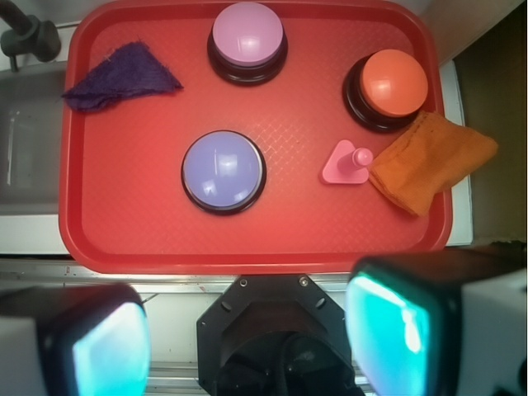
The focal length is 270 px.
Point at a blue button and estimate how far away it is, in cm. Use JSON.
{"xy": [222, 171], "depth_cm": 25.4}
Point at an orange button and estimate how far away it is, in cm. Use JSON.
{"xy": [394, 82], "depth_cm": 26.2}
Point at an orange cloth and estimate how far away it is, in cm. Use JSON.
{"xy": [433, 162], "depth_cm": 27.0}
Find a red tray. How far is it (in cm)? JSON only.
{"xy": [248, 260], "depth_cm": 27.5}
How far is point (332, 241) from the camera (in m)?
0.29
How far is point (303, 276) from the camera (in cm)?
26.7
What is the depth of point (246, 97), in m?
0.29
